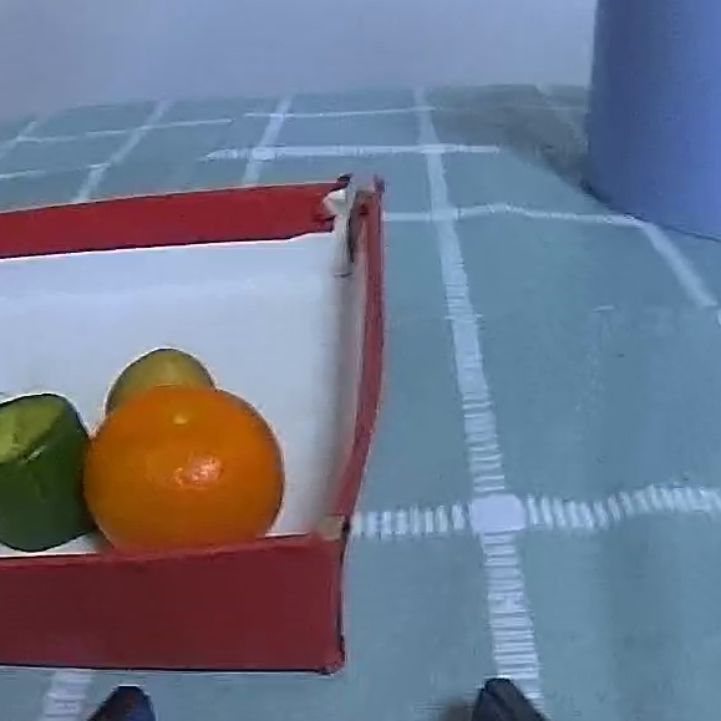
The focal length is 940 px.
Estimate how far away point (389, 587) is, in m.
0.20
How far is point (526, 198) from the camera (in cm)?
40.4
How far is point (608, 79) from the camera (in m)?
0.38
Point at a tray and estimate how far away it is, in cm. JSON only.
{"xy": [265, 282], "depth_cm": 32.3}
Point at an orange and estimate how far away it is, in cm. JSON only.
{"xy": [183, 467], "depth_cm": 19.0}
